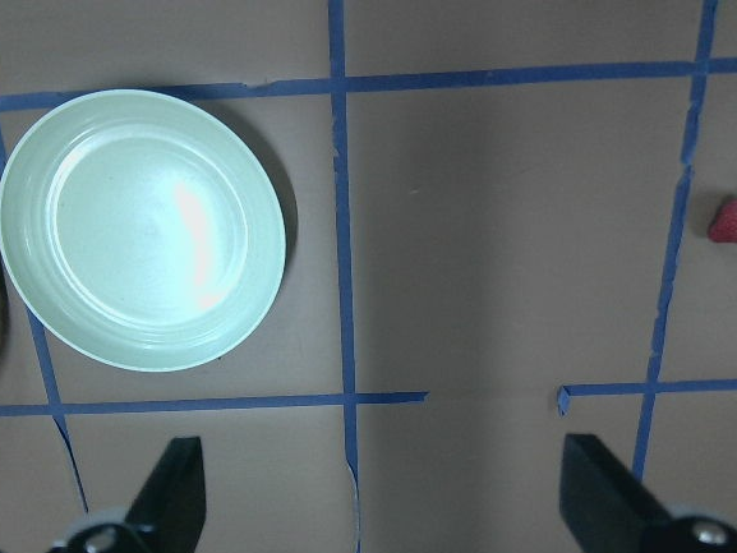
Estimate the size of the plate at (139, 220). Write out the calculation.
Real span ≈ 19.5 cm
Edge pixels: (34, 124), (246, 336)
Apparent span = √((246 − 34)² + (336 − 124)²) = 300 px
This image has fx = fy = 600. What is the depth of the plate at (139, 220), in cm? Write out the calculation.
Distance = focal length × real span ÷ apparent span = 600 × 19.5 ÷ 300 = 39.0 cm
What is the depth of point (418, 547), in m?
0.528
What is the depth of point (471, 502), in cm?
51.0
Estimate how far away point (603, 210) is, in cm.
42.2
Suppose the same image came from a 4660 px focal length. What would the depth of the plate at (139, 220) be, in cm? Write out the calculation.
Distance = focal length × real span ÷ apparent span = 4660 × 19.5 ÷ 300 = 302.9 cm
